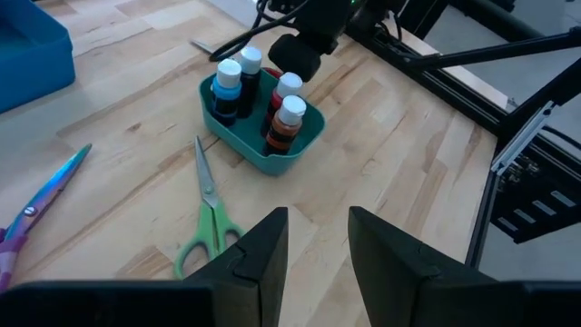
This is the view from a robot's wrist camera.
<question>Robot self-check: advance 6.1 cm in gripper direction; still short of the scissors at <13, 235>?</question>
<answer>yes</answer>
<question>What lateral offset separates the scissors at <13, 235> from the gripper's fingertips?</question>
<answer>26.3 cm to the left</answer>
